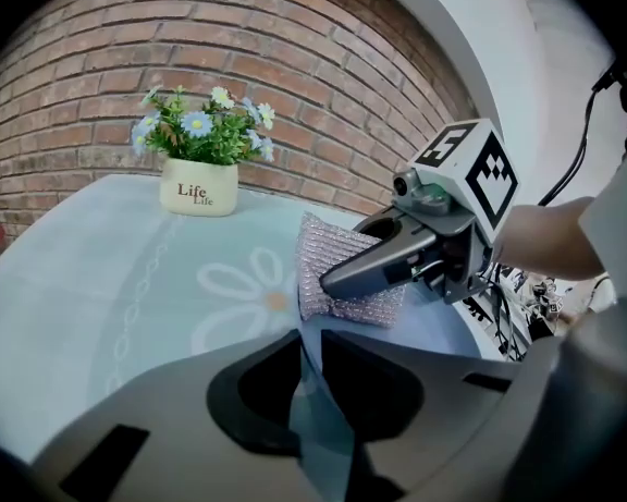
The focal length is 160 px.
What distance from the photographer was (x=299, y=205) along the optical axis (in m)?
0.410

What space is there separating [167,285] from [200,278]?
0.031 metres

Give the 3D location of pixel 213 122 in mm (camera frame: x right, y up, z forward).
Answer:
(-114, 151, 144)

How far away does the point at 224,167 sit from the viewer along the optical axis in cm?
19.3

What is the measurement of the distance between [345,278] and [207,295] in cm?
11.6

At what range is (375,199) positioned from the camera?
552 mm

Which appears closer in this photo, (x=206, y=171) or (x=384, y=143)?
(x=206, y=171)

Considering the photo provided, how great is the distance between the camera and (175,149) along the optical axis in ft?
0.512

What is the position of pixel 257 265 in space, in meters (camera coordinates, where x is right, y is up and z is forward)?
(-0.062, -0.016, 0.176)

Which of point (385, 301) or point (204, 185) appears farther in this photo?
point (204, 185)

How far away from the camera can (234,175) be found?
0.721 ft

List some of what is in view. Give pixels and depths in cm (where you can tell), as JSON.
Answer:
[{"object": "scrubber", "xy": [318, 247], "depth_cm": 13.6}, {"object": "plate", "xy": [428, 325]}]

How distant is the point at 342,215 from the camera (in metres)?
0.487

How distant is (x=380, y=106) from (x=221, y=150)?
0.450 metres

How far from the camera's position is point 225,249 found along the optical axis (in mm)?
175

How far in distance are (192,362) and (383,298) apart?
175 millimetres

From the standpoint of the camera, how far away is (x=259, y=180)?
0.377 metres

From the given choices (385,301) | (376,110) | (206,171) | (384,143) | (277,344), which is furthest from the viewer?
(384,143)
